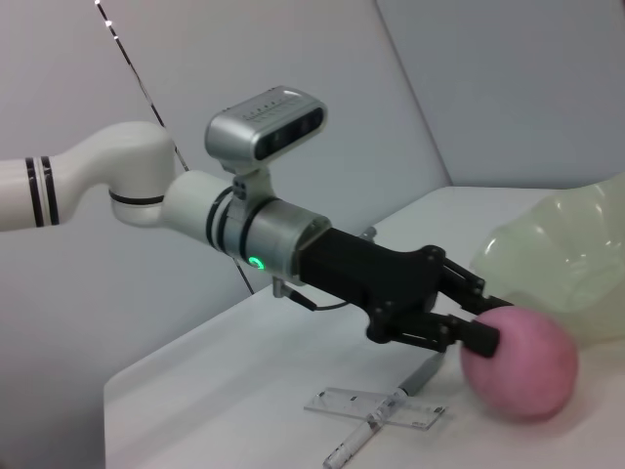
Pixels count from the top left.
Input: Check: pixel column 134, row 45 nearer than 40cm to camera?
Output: No.
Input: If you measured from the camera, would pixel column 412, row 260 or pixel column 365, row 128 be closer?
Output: Pixel column 412, row 260.
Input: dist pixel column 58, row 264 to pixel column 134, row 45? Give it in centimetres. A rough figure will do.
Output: 31cm.
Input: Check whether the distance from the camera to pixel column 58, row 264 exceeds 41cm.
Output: Yes.
